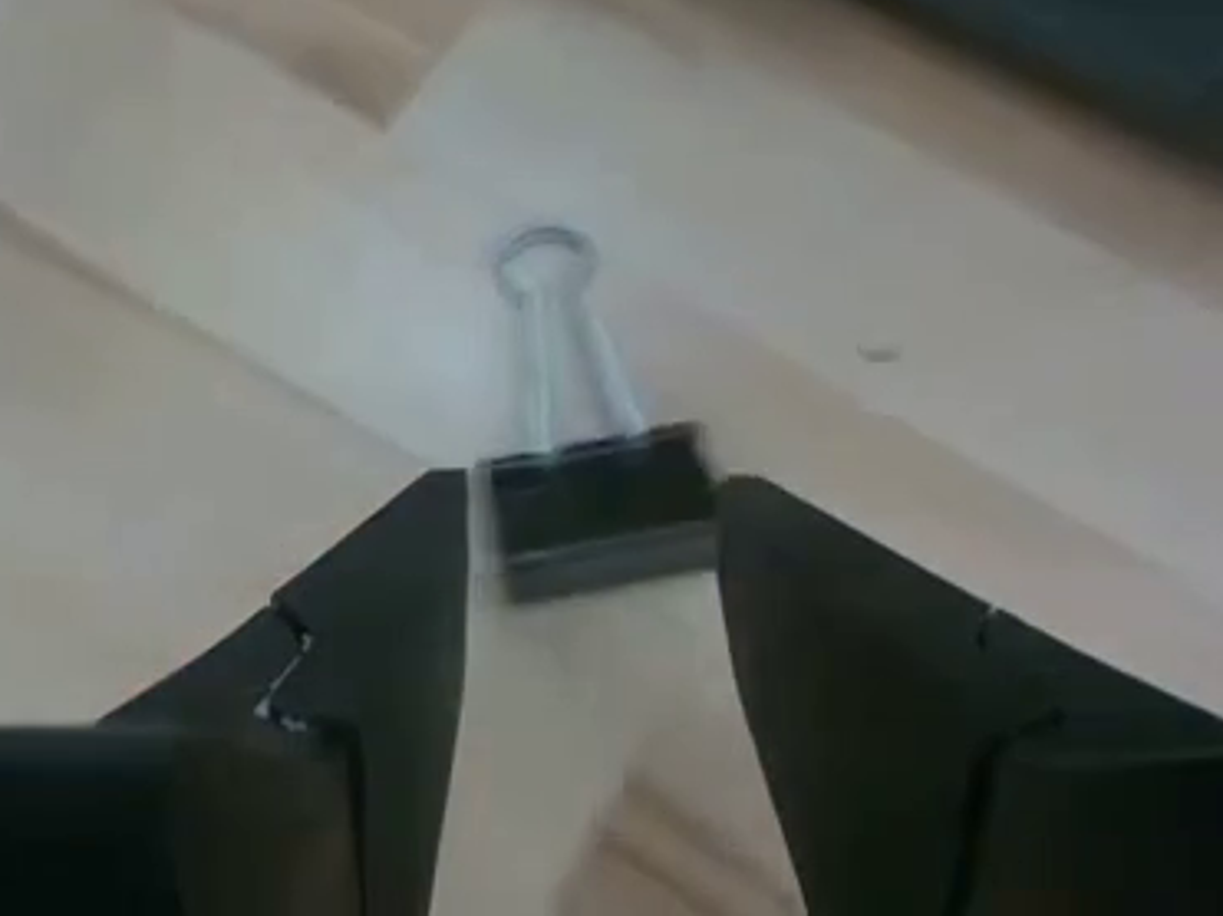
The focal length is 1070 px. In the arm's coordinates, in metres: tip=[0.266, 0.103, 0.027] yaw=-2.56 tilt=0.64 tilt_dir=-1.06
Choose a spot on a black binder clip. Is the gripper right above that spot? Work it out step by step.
Black binder clip: at (595, 512)
Spot straight below the gripper: (557, 544)
Offset right in the picture: about 0.006 m
Offset up in the picture: about 0.005 m
Picture right, in the arm's axes = (cos(yaw), sin(yaw)) = (cos(-2.56), sin(-2.56)) = (-0.836, -0.549)
Picture up, in the arm's axes = (-sin(yaw), cos(yaw)) = (0.549, -0.836)
Move = offset right * picture right + offset up * picture up = 0.006 * (-0.836, -0.549) + 0.005 * (0.549, -0.836) = (-0.002, -0.007) m
Goal = tip + move = (0.266, 0.103) + (-0.002, -0.007) = (0.264, 0.096) m
Length of the move = sqrt((-0.002)^2 + (-0.007)^2) = 0.007 m
Lined up (within 0.02 m)? 0.007 < 0.02, so yes
